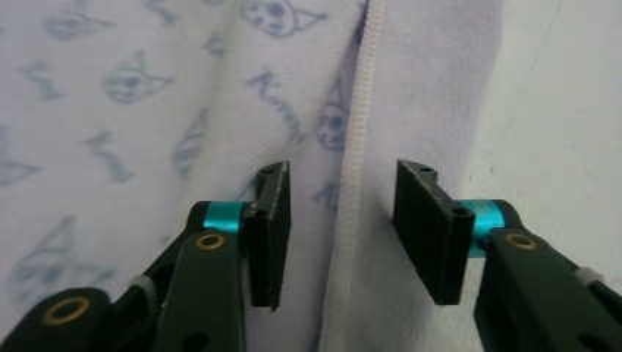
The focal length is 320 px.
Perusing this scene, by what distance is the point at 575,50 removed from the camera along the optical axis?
16.1 centimetres

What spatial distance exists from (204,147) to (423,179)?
7.0 centimetres

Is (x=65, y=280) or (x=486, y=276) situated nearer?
(x=486, y=276)

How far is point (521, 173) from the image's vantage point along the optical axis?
12.6cm

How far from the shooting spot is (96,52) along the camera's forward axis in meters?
0.148

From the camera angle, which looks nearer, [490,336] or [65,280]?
[490,336]

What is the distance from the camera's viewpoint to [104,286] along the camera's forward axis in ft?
0.283

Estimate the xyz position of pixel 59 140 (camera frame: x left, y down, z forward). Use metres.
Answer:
(0.100, -0.014, 0.126)

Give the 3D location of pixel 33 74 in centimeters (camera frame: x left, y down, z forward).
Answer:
(12.3, -4.5, 14.0)

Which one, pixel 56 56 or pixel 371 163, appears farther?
pixel 56 56

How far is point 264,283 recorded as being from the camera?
0.074 metres

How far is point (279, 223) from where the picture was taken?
0.261 ft

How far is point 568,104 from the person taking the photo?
144 mm

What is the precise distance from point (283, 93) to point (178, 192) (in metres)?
0.051

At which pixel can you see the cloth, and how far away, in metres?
(145, 110), 0.117 metres

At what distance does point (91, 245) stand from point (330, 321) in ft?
0.278

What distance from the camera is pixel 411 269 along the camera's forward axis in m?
0.088

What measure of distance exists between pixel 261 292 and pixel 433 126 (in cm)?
8.1
